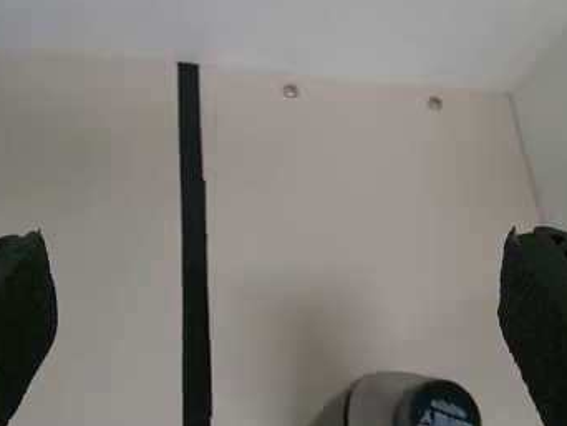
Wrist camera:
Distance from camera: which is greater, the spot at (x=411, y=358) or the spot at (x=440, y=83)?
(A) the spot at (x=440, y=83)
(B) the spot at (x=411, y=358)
(A)
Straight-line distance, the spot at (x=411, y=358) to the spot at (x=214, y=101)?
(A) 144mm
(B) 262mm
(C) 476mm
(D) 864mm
(B)
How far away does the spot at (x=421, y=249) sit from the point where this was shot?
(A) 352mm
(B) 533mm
(B)
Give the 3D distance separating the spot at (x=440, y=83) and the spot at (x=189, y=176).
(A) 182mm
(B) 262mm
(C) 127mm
(B)
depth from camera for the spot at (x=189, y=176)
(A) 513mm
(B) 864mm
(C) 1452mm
(A)
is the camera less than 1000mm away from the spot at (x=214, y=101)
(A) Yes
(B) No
(A)
